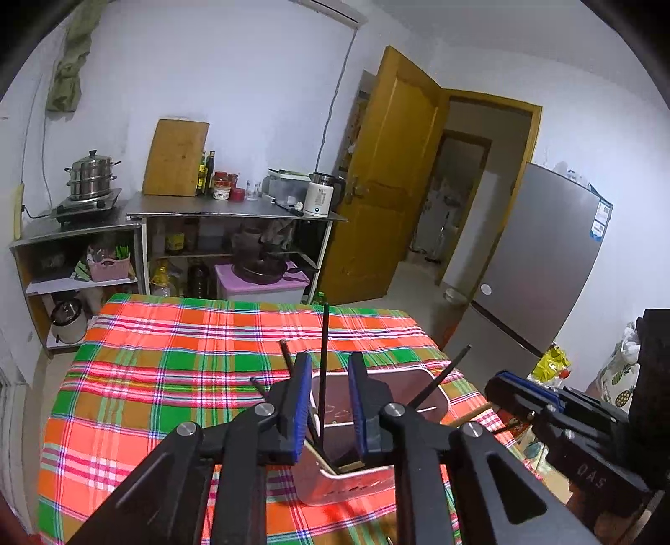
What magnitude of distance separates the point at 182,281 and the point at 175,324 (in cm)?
122.2

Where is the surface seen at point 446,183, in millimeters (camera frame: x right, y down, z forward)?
(1759, -1684, 3418)

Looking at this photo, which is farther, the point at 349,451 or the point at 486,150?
the point at 486,150

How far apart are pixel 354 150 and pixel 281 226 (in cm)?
66.5

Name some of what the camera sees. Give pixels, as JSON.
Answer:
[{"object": "black chopstick", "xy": [323, 369]}]

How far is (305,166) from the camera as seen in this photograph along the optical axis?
5.354 ft

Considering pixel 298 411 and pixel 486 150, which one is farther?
pixel 486 150

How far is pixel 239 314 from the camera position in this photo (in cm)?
51.3

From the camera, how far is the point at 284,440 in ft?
0.23

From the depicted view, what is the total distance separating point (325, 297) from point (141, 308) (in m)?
1.51

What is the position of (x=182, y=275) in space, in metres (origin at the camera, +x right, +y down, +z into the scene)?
(-0.941, -0.111, 1.430)

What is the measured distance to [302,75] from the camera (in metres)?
1.22

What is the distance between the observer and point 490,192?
239.4cm

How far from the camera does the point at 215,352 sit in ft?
1.27

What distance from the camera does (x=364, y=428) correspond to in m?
0.07

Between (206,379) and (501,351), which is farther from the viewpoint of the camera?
(501,351)

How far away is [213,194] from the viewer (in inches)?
49.86

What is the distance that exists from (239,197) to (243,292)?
55.3 centimetres
